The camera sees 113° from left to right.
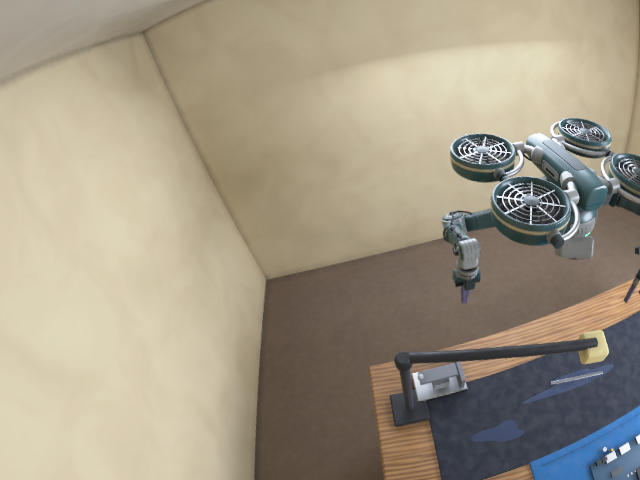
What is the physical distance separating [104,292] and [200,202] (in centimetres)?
113.9

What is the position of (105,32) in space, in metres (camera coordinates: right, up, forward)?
(-0.979, 0.947, 1.040)

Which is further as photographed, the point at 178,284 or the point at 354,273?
the point at 354,273

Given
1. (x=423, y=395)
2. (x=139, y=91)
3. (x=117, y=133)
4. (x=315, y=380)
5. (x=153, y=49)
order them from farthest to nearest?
(x=315, y=380)
(x=153, y=49)
(x=139, y=91)
(x=117, y=133)
(x=423, y=395)

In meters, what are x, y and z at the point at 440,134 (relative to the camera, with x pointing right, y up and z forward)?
(0.895, 0.783, 2.212)

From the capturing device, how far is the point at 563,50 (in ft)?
5.585

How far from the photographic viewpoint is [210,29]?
5.436 feet

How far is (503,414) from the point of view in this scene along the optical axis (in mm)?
1048

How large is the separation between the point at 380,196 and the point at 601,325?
1.848 metres

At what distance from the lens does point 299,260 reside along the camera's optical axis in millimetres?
2963

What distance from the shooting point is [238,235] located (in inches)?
105.63

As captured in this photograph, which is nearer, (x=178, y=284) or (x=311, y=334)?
(x=178, y=284)

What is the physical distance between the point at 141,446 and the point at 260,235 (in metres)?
1.982

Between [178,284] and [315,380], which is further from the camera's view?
[315,380]

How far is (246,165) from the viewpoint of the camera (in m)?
2.315

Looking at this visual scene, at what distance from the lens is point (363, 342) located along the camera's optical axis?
2320mm

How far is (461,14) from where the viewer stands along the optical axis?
1628mm

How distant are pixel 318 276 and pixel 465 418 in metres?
1.995

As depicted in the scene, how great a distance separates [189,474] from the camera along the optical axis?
1174 mm

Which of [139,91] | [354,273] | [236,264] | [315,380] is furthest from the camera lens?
[354,273]

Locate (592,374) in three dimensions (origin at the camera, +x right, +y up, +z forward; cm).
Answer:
(120.1, -59.3, 98.7)

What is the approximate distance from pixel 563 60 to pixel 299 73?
6.773 feet

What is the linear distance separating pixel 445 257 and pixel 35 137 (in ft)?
9.476
